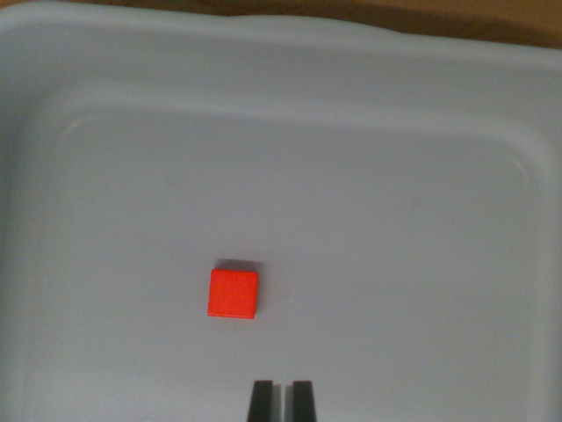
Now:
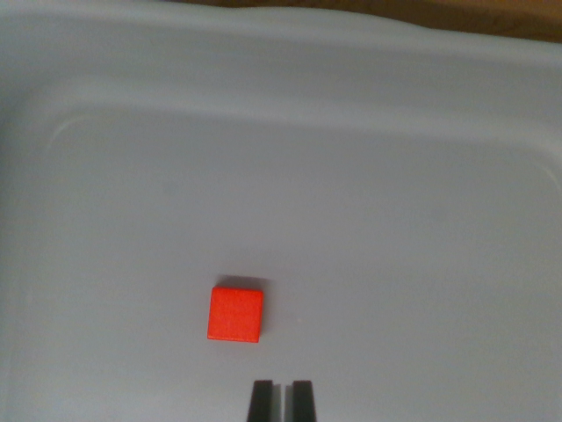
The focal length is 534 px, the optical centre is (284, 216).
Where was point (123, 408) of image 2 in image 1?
[131, 381]
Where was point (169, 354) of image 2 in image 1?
[172, 331]
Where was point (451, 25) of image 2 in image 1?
[428, 29]
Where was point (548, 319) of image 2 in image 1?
[519, 297]
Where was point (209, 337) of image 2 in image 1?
[209, 314]
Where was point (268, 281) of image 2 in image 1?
[263, 264]
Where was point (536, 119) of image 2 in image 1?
[504, 114]
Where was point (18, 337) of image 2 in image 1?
[35, 317]
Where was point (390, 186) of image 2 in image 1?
[373, 177]
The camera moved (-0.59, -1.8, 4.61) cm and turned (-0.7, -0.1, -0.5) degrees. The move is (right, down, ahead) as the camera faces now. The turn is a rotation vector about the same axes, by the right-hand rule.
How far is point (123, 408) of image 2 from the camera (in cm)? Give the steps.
In image 1: (131, 381)
Lens distortion: small
With the camera's turn undone = (131, 381) rotated by (0.7, 0.1, 0.5) degrees = (131, 372)
Parallax in y = 372 - 408 = -36 px
Pixels from centre = 372 - 216 = 156 px
Depth = (focal length * move down - pixels from centre * move ahead) / parallax = (534 * (-1.8) - 156 * 4.61) / (-36) = (-961.2 - 719.16) / (-36) = -1680.36 / (-36) = 46.7 cm
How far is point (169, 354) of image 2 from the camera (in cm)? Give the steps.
In image 1: (172, 331)
Lens distortion: small
With the camera's turn undone = (172, 331) rotated by (0.7, 0.1, 0.5) degrees = (172, 323)
Parallax in y = 323 - 354 = -31 px
Pixels from centre = 323 - 216 = 107 px
Depth = (focal length * move down - pixels from centre * move ahead) / parallax = (534 * (-1.8) - 107 * 4.61) / (-31) = (-961.2 - 493.27) / (-31) = -1454.47 / (-31) = 46.9 cm
